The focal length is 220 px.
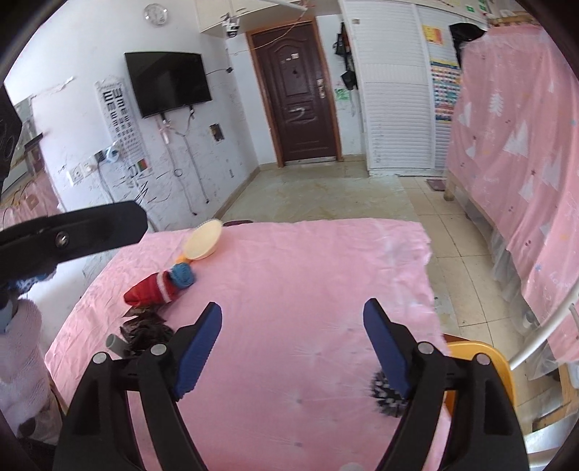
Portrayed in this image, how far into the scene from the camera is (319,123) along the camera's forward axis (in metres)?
2.545

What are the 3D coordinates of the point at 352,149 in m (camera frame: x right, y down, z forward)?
(0.825, -1.295, 2.664)

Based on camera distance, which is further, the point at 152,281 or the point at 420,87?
the point at 420,87

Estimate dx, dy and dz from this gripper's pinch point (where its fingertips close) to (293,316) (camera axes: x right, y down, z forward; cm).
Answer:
(0.2, 3.0, 8.0)

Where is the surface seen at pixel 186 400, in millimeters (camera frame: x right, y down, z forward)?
(-95, 140, 150)

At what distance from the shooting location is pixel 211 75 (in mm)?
1735

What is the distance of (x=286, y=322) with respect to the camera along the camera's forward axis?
0.206 metres

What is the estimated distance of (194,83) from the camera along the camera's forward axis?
1.447 meters

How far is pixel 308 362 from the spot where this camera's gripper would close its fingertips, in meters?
0.072

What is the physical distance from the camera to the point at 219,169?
2.080 meters

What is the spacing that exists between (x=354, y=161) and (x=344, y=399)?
297.0cm

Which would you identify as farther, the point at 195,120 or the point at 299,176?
the point at 299,176

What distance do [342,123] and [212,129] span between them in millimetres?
1594

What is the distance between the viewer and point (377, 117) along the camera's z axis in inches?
72.06

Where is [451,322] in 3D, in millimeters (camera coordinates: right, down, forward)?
(799, 370, 839)

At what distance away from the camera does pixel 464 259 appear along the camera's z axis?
109.3 centimetres

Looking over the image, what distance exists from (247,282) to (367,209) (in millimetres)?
1676

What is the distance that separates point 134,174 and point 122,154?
160 mm

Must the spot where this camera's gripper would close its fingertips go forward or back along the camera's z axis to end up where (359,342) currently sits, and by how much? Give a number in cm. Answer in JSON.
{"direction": "forward", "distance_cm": 4.2}

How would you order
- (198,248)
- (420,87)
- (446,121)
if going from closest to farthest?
1. (198,248)
2. (420,87)
3. (446,121)

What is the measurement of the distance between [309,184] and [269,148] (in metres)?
0.992

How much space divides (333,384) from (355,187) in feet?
7.085

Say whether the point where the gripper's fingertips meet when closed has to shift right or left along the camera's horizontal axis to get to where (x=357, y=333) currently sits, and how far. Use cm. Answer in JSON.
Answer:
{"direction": "right", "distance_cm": 5.8}

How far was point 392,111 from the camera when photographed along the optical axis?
1.736 metres

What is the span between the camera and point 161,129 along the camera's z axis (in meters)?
1.268

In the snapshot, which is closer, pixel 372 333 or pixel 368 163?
pixel 372 333

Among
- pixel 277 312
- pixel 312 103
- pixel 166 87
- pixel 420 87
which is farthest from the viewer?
pixel 312 103
